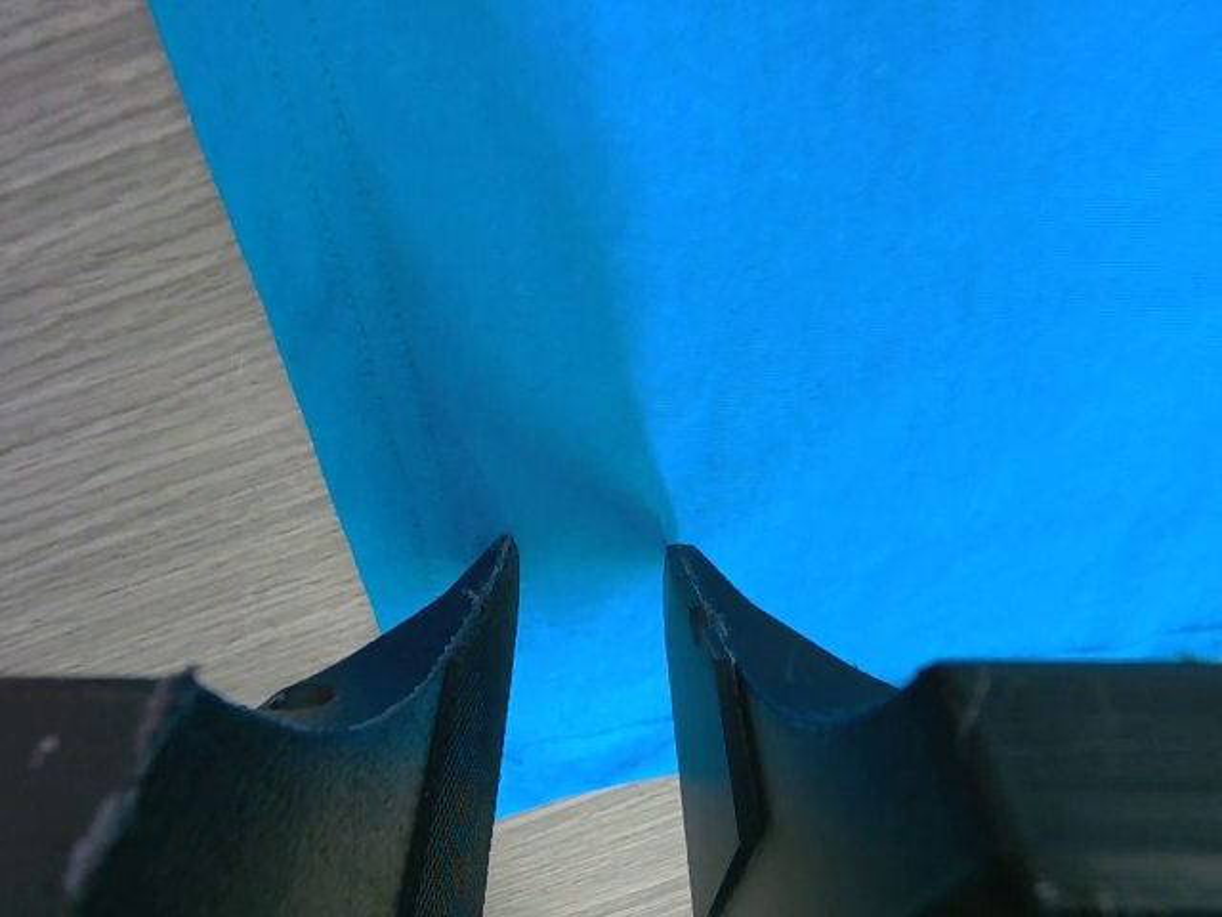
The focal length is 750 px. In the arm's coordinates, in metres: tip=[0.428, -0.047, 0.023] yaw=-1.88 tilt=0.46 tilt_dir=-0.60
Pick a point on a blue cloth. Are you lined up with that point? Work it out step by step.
Blue cloth: pixel (833, 295)
Where the gripper would land: (591, 537)
Offset right in the image ≈ 0.045 m
Offset up in the image ≈ 0.049 m
Image right, in the arm's axes = (cos(yaw), sin(yaw)) = (cos(-1.88), sin(-1.88)) = (-0.304, -0.953)
Image up, in the arm's axes = (-sin(yaw), cos(yaw)) = (0.953, -0.304)
Move = offset right × image right + offset up × image up = 0.045 × (-0.304, -0.953) + 0.049 × (0.953, -0.304) = (0.033, -0.058) m
New position = tip + move = (0.428, -0.047) + (0.033, -0.058) = (0.461, -0.105) m
Length of the move = √(0.033² + (-0.058)²) = 0.067 m
Lined up (within 0.02 m)? 0.067 ≥ 0.02, so no
